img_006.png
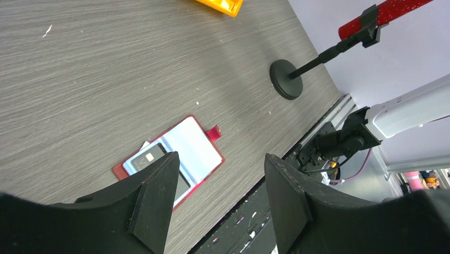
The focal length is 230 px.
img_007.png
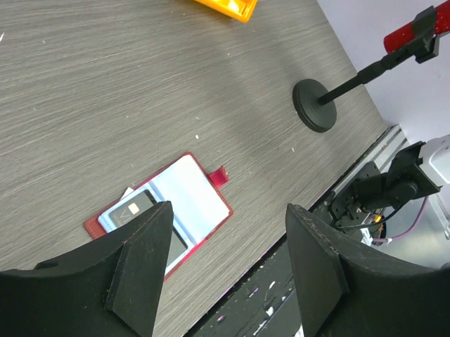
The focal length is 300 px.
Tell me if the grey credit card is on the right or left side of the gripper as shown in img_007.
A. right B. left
B

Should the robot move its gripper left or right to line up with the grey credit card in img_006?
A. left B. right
A

